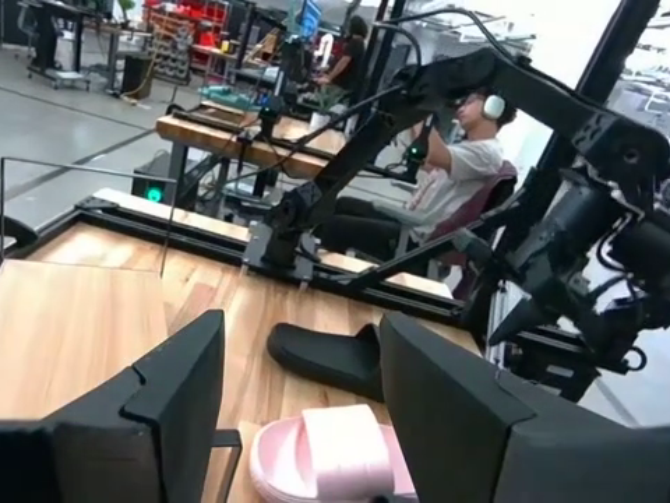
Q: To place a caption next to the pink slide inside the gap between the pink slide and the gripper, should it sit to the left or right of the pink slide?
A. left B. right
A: A
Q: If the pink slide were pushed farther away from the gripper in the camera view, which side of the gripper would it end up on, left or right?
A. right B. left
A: A
